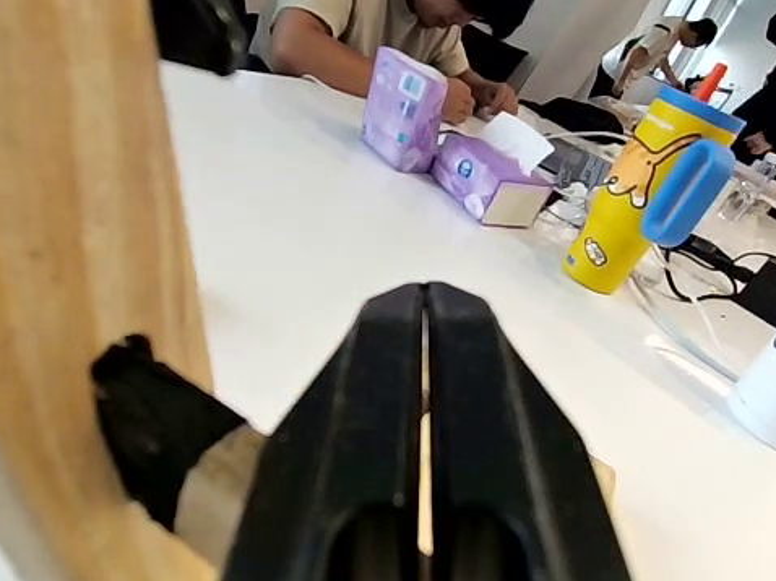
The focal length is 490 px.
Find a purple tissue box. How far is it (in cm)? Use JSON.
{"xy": [408, 88], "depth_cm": 58.4}
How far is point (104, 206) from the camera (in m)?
0.082
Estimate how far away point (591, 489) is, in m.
0.060
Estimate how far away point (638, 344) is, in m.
0.473
